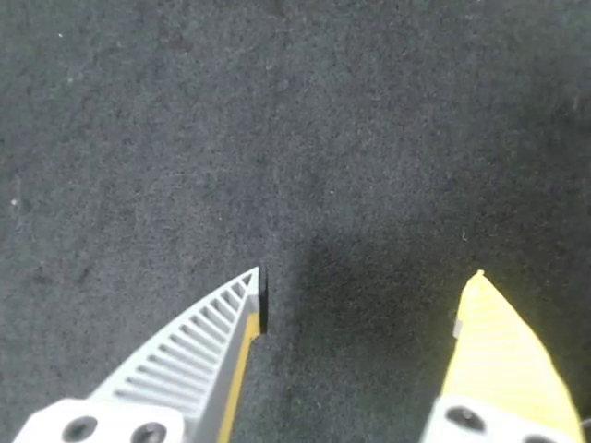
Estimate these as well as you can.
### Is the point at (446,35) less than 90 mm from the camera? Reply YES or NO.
NO

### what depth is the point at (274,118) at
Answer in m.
Roughly 0.147 m from the viewpoint.

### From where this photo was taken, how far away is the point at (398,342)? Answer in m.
0.143 m or so.

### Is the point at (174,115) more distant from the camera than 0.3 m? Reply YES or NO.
NO

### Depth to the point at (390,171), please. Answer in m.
0.144 m, roughly.

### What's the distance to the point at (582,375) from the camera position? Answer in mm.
I'd say 139 mm.

